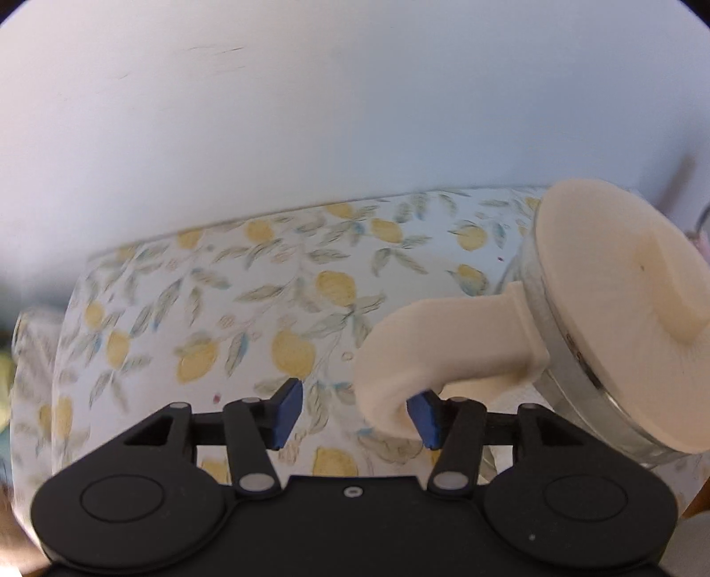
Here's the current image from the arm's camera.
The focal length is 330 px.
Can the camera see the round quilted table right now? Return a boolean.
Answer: false
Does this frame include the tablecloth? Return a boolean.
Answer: true
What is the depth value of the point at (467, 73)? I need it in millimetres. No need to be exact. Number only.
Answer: 277
